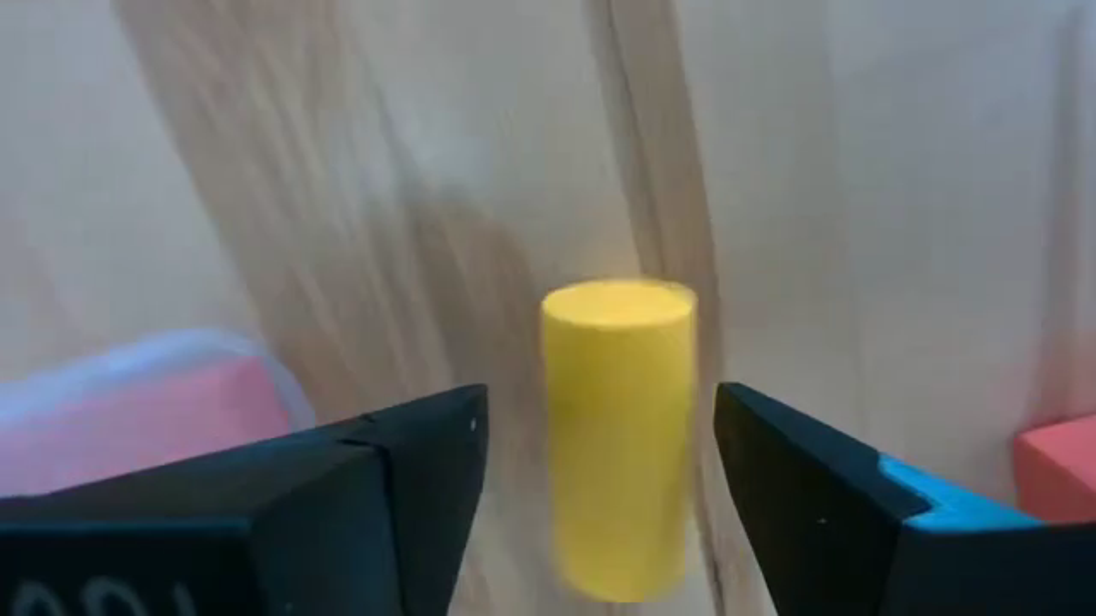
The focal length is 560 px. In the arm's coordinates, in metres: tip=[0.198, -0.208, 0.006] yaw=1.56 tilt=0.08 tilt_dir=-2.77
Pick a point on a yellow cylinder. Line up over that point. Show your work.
Yellow cylinder: pixel (619, 437)
Going straight down, the gripper lands at: (604, 409)
Offset right in the picture ≈ 0.002 m
Offset up in the picture ≈ 0.001 m
Picture right, in the arm's axes = (cos(yaw), sin(yaw)) = (cos(1.56), sin(1.56)) = (0.011, 1.000)
Picture up, in the arm's axes = (-sin(yaw), cos(yaw)) = (-1.000, 0.011)
Move = offset right × picture right + offset up × picture up = 0.002 × (0.011, 1.000) + 0.001 × (-1.000, 0.011) = (-0.001, 0.002) m
Target = tip + move = (0.198, -0.208) + (-0.001, 0.002) = (0.197, -0.206) m
Distance to move = √((-0.001)² + 0.002²) = 0.002 m
Already lined up (within 0.02 m)? 0.002 < 0.02, so yes
